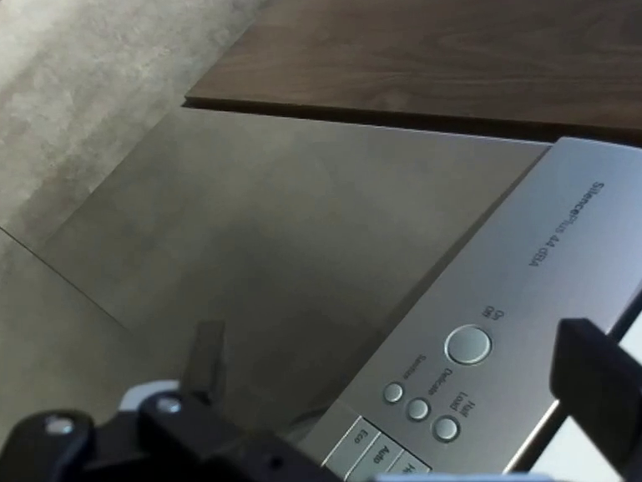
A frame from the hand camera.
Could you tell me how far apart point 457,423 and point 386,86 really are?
~33.2 cm
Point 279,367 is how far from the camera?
Maybe 38.0 cm.
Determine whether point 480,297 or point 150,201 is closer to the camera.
Point 480,297 is nearer the lens.
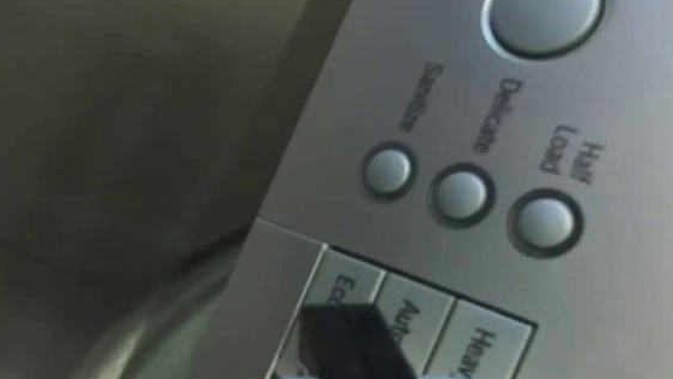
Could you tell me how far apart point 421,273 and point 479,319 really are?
~1.5 cm
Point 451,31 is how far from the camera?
Maybe 20.0 cm.
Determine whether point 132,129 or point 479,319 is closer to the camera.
Point 479,319 is nearer the lens.
